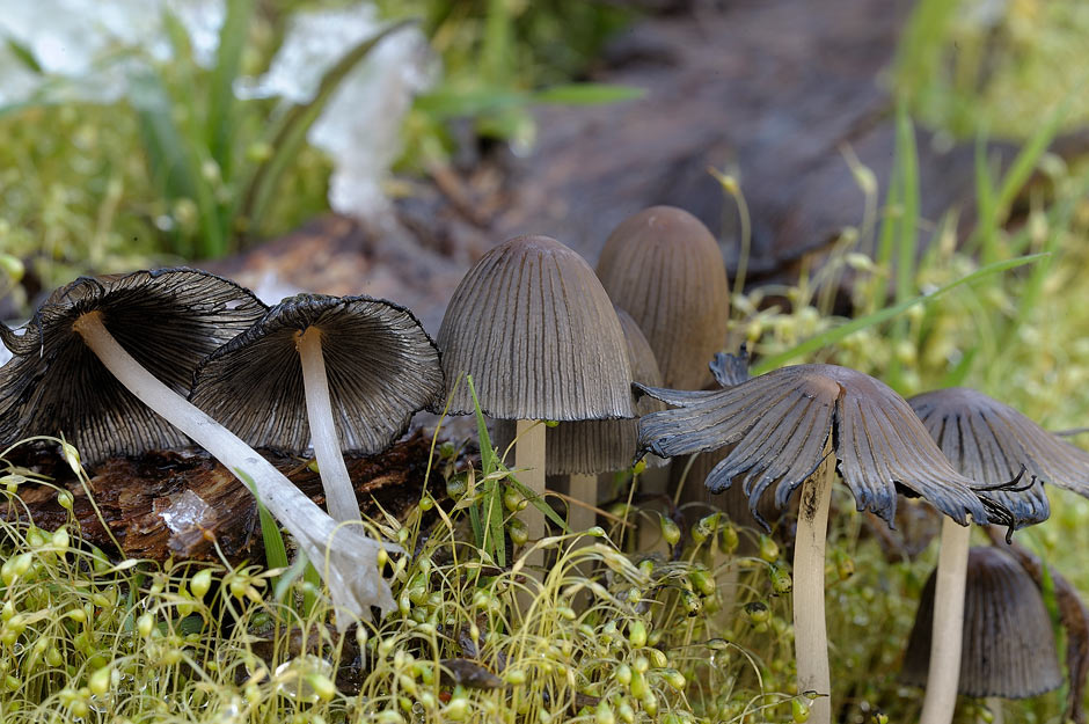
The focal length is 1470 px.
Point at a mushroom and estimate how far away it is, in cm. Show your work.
Position in the image: (535, 345)
Edges: (514, 239), (542, 533)
Apparent span = √((542 − 514)² + (533 − 239)²) = 295 px
Real span ≈ 3.1 cm
Depth = focal length × real span ÷ apparent span = 1470 × 3.1 ÷ 295 = 15.4 cm
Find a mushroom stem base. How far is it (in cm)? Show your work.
Position in the image: (264, 478)
Edges: (79, 319), (394, 606)
Apparent span = √((394 − 79)² + (606 − 319)²) = 426 px
Real span ≈ 4.4 cm
Depth = focal length × real span ÷ apparent span = 1470 × 4.4 ÷ 426 = 15.2 cm
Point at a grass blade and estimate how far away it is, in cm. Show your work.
Position in the image: (886, 314)
Edges: (752, 370), (1049, 254)
Apparent span = √((1049 − 752)² + (370 − 254)²) = 319 px
Real span ≈ 3.9 cm
Depth = focal length × real span ÷ apparent span = 1470 × 3.9 ÷ 319 = 18.0 cm
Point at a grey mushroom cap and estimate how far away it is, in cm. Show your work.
Position in the image: (802, 431)
Edges: (638, 386), (1007, 511)
Apparent span = √((1007 − 638)² + (511 − 386)²) = 390 px
Real span ≈ 3.9 cm
Depth = focal length × real span ÷ apparent span = 1470 × 3.9 ÷ 390 = 14.7 cm
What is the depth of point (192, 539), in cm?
16.2
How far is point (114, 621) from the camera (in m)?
0.163
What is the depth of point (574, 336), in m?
0.153
